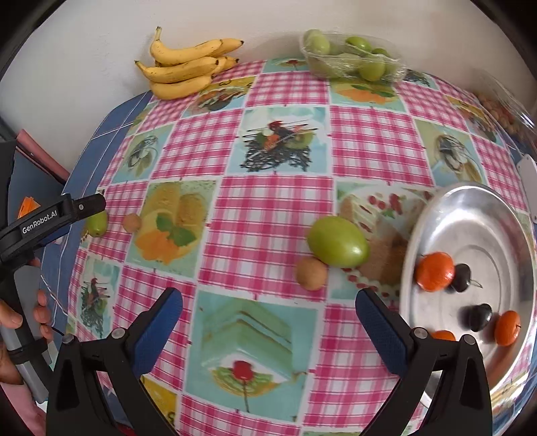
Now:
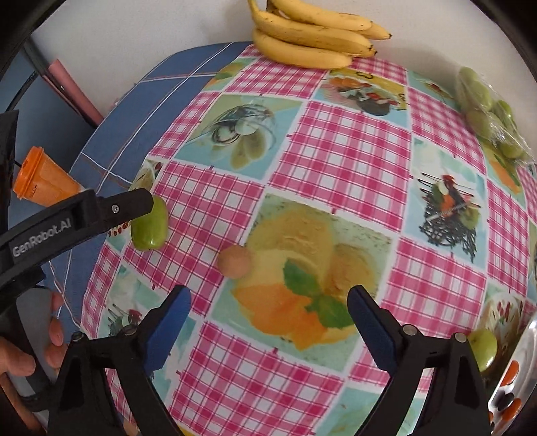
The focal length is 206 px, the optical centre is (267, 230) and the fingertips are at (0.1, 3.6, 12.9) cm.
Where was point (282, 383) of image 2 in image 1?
[159, 293]
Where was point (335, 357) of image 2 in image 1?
[186, 266]
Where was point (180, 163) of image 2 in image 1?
[113, 185]
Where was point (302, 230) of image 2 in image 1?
[164, 196]
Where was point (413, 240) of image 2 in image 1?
[234, 175]
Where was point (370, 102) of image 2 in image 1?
[218, 102]
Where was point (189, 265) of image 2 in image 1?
[117, 237]
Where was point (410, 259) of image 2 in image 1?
[231, 187]
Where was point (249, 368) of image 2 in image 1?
[143, 287]
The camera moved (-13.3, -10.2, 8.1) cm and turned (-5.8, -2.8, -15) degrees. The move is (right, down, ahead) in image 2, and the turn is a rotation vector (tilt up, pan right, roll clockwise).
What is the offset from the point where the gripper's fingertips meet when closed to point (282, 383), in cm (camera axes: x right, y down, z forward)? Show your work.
In image 1: (159, 293)
Lens distortion: too large to triangulate
Depth by eye ≈ 13.0 cm
Right of the camera ≈ 1.2 cm
Down from the camera ≈ 12.1 cm
From the fingertips = (right, down, depth) - fingertips = (1.2, 12.1, 13.0) - (0.1, 3.6, 12.9) = (1.1, 8.5, 0.1) cm
Is that point where the fingertips would close? no
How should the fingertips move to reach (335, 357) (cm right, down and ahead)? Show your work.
In image 1: (186, 266)
Lens distortion: too large to triangulate
Depth by eye ≈ 13.1 cm
Right of the camera ≈ 5.3 cm
Down from the camera ≈ 9.8 cm
From the fingertips = (right, down, depth) - fingertips = (5.3, 9.8, 13.1) - (0.1, 3.6, 12.9) = (5.2, 6.2, 0.2) cm
Is that point where the fingertips would close? no
